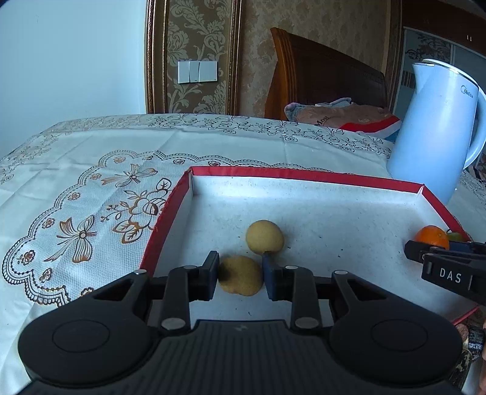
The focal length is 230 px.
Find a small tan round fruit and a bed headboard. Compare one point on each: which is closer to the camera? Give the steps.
Small tan round fruit: pixel (264, 235), depth ~ 17.6 cm
Bed headboard: pixel (311, 73), depth ~ 108.5 cm
Depths: 17.6 < 108.5
Closer: small tan round fruit
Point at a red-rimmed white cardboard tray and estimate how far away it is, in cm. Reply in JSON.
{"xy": [351, 222], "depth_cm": 22.2}
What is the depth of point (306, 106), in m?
1.064
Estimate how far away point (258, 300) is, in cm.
14.8
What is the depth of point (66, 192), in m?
0.237
